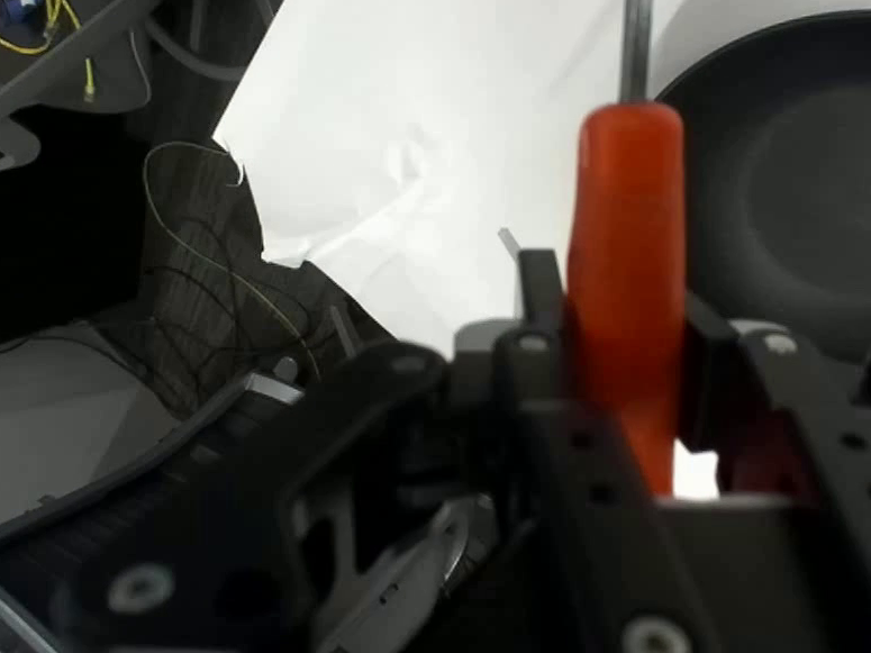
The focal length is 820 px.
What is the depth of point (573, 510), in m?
0.082
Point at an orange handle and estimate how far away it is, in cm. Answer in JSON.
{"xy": [626, 238], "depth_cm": 14.1}
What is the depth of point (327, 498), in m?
0.099
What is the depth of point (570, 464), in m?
0.090
